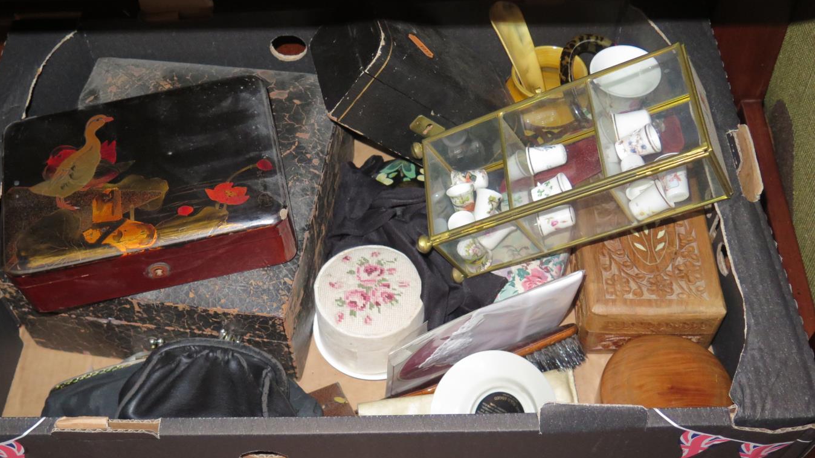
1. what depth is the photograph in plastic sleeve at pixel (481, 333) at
877 mm.
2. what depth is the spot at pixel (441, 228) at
862 mm.
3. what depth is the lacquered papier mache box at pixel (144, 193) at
855 mm.
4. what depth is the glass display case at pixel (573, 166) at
834 mm.
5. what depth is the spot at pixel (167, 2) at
971 mm.
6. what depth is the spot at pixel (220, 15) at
968 mm.
